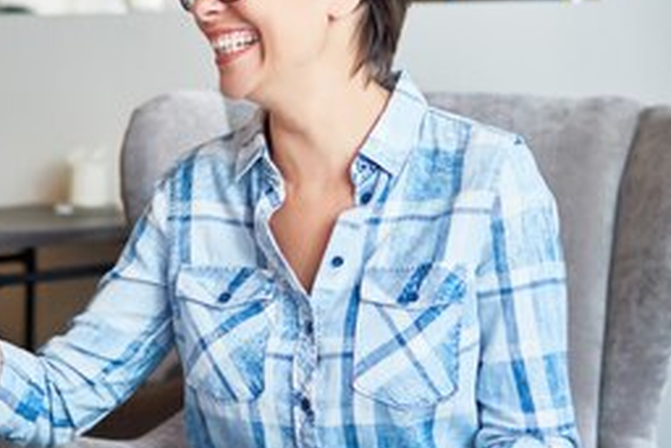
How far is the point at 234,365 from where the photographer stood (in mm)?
1740

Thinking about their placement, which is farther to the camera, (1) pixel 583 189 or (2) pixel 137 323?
(1) pixel 583 189

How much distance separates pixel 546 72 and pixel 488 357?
0.98 m

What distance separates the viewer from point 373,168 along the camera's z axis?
1736 mm

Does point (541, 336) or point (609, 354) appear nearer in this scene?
point (541, 336)

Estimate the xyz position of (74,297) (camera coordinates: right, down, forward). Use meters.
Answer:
(-0.54, 0.15, 3.51)

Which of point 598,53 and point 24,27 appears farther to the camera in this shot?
point 24,27

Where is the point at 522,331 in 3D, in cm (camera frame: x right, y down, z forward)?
(18, 11, 166)

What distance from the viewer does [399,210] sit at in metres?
1.73

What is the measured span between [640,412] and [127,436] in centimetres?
78

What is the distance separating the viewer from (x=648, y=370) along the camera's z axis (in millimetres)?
2051

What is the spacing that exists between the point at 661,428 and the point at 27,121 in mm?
1619

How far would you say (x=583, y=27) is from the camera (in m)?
2.52

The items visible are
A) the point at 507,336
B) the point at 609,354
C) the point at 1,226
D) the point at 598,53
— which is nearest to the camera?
the point at 507,336

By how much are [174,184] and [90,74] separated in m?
1.55

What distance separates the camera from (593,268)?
2124 mm

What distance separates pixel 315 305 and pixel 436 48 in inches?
41.8

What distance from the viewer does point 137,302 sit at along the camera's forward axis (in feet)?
5.97

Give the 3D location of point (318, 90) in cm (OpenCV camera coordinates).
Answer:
(-2, -14, 174)

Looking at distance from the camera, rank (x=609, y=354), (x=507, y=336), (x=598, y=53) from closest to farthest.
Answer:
(x=507, y=336)
(x=609, y=354)
(x=598, y=53)

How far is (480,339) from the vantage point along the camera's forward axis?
1.69m

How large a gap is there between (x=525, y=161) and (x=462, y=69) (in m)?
0.93

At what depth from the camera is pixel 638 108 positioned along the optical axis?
7.07 ft
